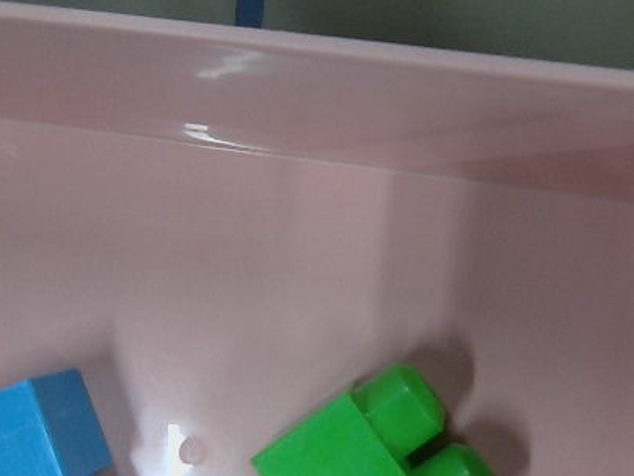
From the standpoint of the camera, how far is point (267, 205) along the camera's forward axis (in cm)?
26.6

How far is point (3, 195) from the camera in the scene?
0.283m

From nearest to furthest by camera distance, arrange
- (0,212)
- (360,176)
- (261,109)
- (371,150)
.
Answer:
(261,109) < (371,150) < (360,176) < (0,212)

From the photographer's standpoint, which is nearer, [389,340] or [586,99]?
[586,99]

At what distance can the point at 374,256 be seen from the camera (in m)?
0.258

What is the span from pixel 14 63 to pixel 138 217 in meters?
0.077

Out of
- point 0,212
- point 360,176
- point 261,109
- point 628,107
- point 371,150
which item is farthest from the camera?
point 0,212

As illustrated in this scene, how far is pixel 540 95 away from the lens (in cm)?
16.3

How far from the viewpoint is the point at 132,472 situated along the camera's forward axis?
0.266m

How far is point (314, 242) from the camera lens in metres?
0.262

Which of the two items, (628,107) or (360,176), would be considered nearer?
(628,107)

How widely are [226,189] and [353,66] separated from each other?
0.113m

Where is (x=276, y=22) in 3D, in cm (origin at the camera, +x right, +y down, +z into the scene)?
(-1.4, -7.8, 27.1)

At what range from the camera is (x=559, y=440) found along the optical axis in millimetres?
243

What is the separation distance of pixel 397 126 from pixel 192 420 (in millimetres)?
133

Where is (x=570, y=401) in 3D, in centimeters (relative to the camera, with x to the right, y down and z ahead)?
(8.6, 5.6, 24.4)

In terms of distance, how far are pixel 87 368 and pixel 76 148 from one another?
0.271 ft

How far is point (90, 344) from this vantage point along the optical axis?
273 mm

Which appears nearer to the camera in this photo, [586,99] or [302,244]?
[586,99]

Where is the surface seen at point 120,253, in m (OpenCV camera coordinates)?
(-0.073, 0.006, 0.274)

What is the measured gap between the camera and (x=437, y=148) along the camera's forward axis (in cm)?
22.1

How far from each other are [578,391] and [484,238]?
61 millimetres

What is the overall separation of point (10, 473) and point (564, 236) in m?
0.202
